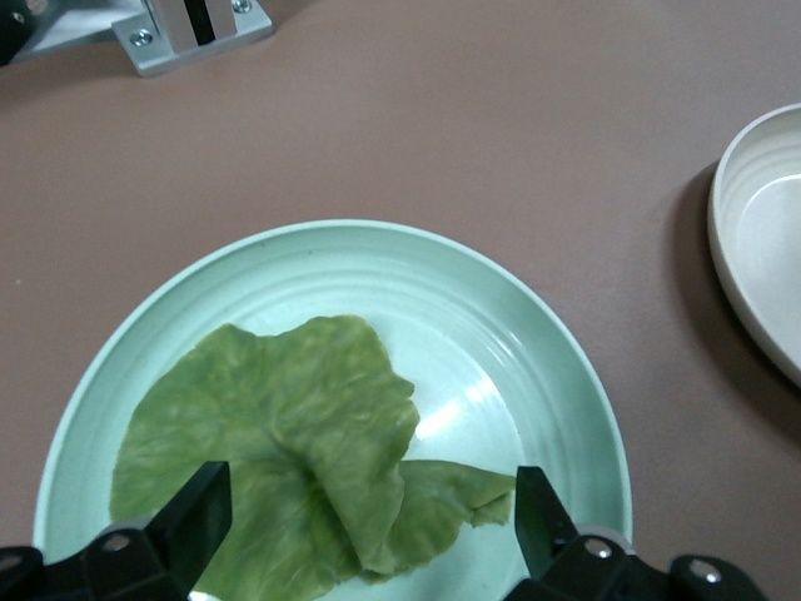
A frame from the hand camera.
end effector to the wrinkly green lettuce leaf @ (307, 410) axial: 13 mm.
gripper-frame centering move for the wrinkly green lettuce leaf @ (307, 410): Left by 25 mm; up by 24 mm.
